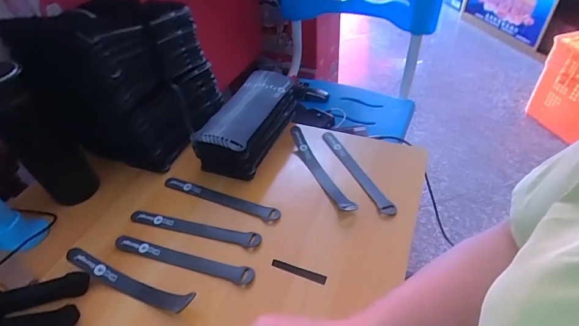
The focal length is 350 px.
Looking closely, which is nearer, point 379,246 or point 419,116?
point 379,246

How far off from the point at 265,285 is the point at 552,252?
296 mm

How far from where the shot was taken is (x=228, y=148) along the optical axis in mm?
504

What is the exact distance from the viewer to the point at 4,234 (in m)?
0.506

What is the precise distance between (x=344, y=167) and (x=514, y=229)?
273 millimetres

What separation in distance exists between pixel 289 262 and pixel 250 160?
0.561ft

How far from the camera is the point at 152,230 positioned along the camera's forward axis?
50.1 centimetres

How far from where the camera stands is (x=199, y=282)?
0.429m

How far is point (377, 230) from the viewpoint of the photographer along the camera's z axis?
0.482 m

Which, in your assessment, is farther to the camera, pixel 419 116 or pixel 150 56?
pixel 419 116

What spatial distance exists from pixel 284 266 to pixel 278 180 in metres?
0.156

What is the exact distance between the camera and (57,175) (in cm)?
54.2

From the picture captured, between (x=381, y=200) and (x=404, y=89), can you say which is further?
(x=404, y=89)

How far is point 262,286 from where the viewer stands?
41.9 cm

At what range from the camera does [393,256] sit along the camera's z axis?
451 mm

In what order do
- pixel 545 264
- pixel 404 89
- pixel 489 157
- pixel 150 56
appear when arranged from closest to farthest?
pixel 545 264 < pixel 150 56 < pixel 404 89 < pixel 489 157

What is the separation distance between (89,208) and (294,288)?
0.395 metres

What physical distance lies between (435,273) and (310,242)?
6.98 inches

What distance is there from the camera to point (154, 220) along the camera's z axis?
0.512m

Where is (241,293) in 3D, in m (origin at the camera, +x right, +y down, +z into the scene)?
(-0.058, 0.156, 0.415)

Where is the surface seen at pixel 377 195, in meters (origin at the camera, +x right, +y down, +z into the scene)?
(0.131, 0.049, 0.513)

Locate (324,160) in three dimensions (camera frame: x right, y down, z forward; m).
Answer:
(0.057, -0.005, 0.566)

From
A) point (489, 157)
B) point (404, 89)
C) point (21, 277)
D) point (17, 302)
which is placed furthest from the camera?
point (489, 157)
